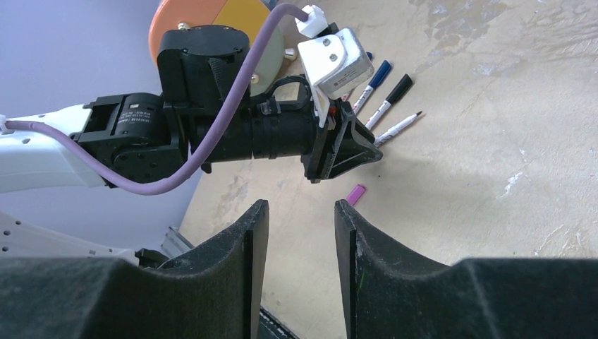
Query: Sideways, where's the small pink plastic cap at (356, 194) compared to the fingertips?
Result: Right: 6.7 cm
Query: Forward gap along the gripper's pointing direction between gripper tips and the small pink plastic cap at (356, 194)?
Result: 13.8 cm
